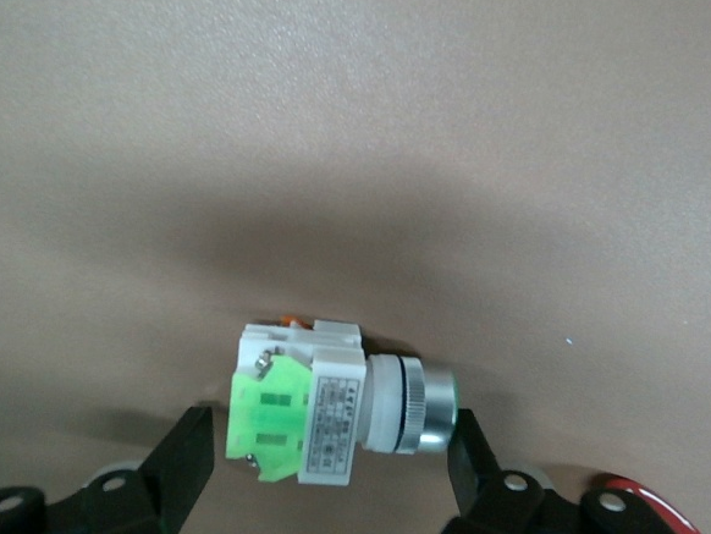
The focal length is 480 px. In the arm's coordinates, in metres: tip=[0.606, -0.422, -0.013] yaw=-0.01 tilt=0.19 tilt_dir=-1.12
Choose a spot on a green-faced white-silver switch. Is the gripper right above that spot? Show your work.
Green-faced white-silver switch: pixel (320, 418)
Going straight down, the gripper lands at: (330, 425)
Offset right in the image: about -0.002 m
Offset up in the image: about 0.027 m
Image right, in the arm's axes = (cos(yaw), sin(yaw)) = (cos(-0.01), sin(-0.01)) = (1.000, -0.010)
Image up, in the arm's axes = (-sin(yaw), cos(yaw)) = (0.010, 1.000)
Move = offset right * image right + offset up * image up = -0.002 * (1.000, -0.010) + 0.027 * (0.010, 1.000) = (-0.002, 0.027) m
Goal = tip + move = (0.606, -0.422) + (-0.002, 0.027) = (0.604, -0.395) m
Length of the move = sqrt((-0.002)^2 + 0.027^2) = 0.027 m
Lined up (within 0.02 m)? 0.027 >= 0.02, so no
